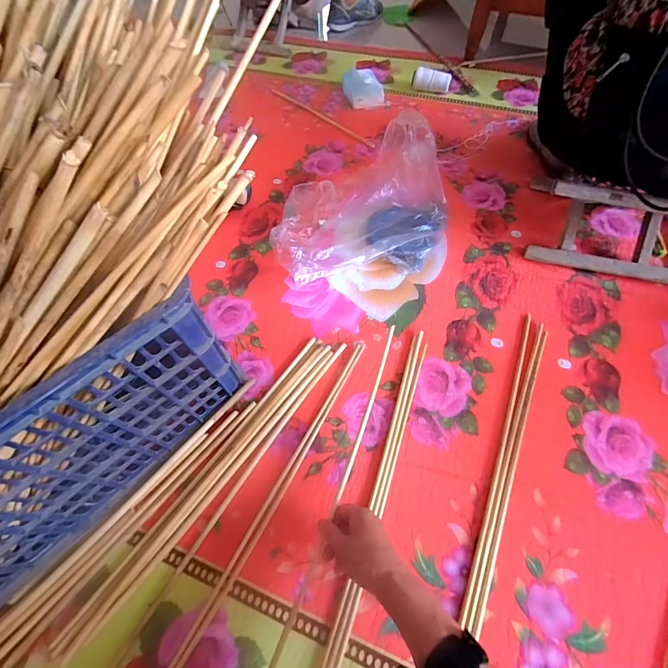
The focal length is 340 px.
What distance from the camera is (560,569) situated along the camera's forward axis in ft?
1.50

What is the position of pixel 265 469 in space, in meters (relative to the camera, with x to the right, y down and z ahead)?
(-0.106, 0.210, 0.526)

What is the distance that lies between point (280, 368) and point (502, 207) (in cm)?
63.9

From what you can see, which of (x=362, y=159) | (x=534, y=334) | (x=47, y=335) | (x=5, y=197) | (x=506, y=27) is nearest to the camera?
(x=5, y=197)

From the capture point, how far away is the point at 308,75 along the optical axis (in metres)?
1.13

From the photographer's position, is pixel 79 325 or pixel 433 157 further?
pixel 433 157

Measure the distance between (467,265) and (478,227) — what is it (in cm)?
12.1

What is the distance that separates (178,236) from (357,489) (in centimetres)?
41.6

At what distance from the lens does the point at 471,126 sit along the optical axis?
0.95 meters

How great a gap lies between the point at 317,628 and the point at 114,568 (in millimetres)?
290

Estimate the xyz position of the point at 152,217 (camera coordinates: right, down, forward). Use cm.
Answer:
(-15.9, -10.2, 29.8)

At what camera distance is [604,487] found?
0.50 metres

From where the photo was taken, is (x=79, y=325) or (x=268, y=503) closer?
(x=79, y=325)

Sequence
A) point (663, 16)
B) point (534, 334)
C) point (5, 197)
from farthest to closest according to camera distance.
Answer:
point (534, 334) → point (663, 16) → point (5, 197)

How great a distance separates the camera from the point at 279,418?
0.56 m

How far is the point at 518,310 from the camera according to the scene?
654 mm

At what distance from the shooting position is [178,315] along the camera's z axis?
368 mm

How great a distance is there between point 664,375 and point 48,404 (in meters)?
0.88

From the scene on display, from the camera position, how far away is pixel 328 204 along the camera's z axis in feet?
2.60

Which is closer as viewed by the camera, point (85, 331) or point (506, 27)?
point (85, 331)

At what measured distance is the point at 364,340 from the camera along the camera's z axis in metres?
0.64

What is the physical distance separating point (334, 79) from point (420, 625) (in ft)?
4.42

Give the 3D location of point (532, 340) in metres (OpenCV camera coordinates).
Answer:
(0.358, 0.012, 0.614)
